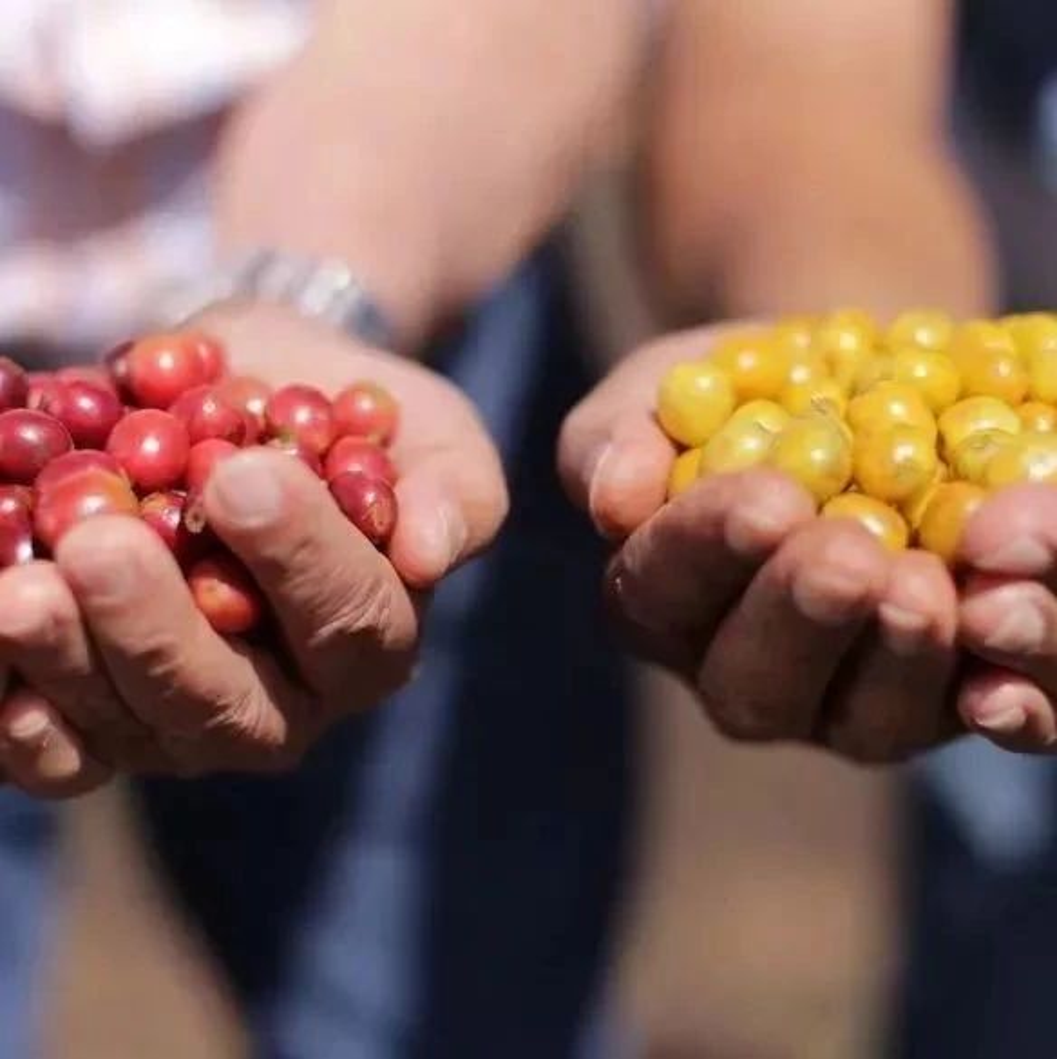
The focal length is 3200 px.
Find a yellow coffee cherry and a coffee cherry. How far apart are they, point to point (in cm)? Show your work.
Yellow coffee cherry: at (813, 457), depth ≈ 60.5 cm
Coffee cherry: at (80, 504), depth ≈ 59.1 cm
Offset across the image ≈ 13.7 cm
Depth offset = 60.5 − 59.1 = 1.4 cm
Distance = √(offset across the image² + depth offset²) = √(13.7² + 1.4²) = 13.8 cm
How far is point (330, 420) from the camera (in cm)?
63.6
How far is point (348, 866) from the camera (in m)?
0.837
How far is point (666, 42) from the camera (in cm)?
83.9
